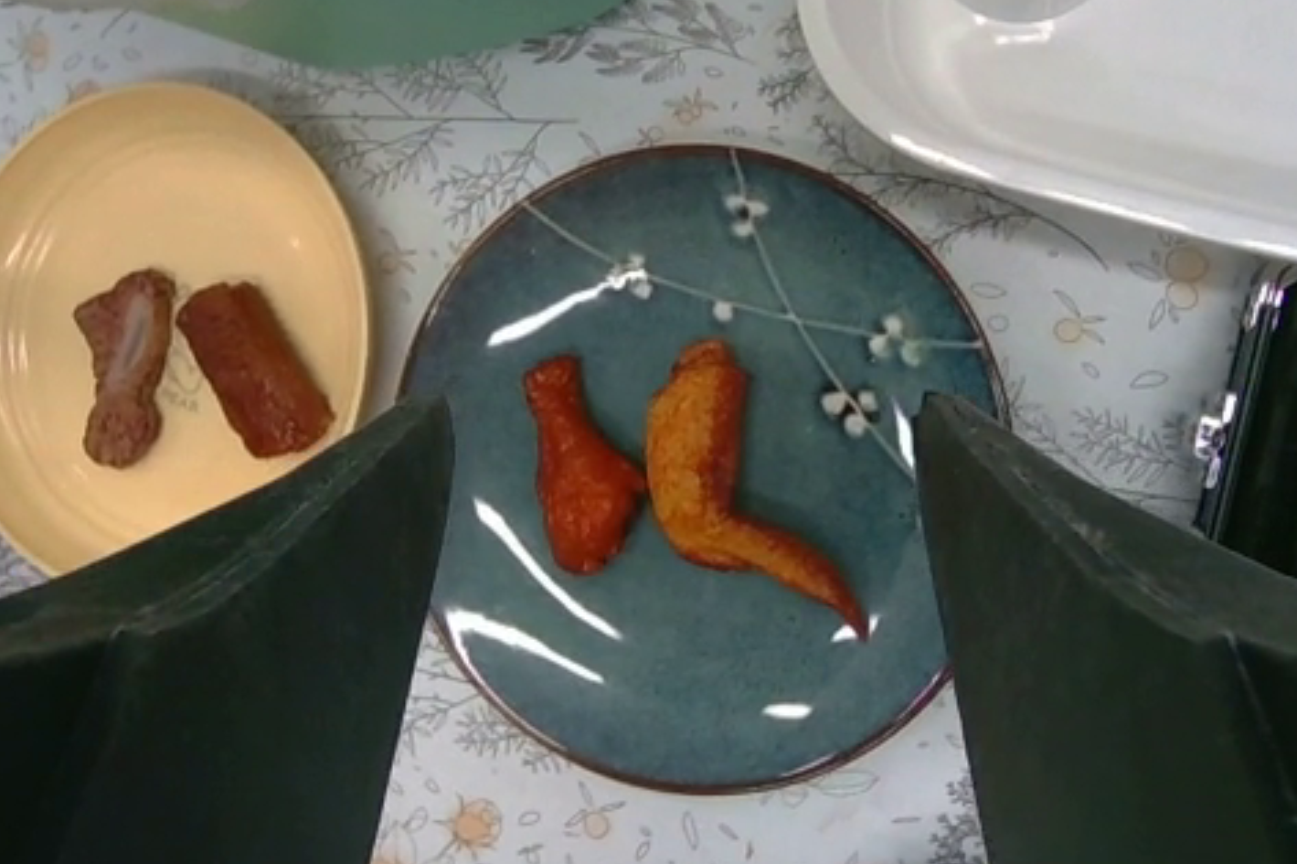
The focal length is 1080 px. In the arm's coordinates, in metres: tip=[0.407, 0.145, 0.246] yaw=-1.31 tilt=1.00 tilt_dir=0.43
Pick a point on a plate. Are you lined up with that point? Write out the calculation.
Plate: pixel (681, 678)
Going straight down, the gripper lands at: (859, 405)
Offset right in the picture ≈ -0.061 m
Offset up in the picture ≈ -0.092 m
Picture right, in the arm's axes = (cos(yaw), sin(yaw)) = (cos(-1.31), sin(-1.31)) = (0.258, -0.966)
Picture up, in the arm's axes = (-sin(yaw), cos(yaw)) = (0.966, 0.258)
Move = offset right × picture right + offset up × picture up = -0.061 × (0.258, -0.966) + (-0.092) × (0.966, 0.258) = (-0.105, 0.035) m
Target = tip + move = (0.407, 0.145) + (-0.105, 0.035) = (0.302, 0.180) m
Distance to move = √((-0.105)² + 0.035²) = 0.111 m
Lined up (within 0.02 m)? 0.111 ≥ 0.02, so no
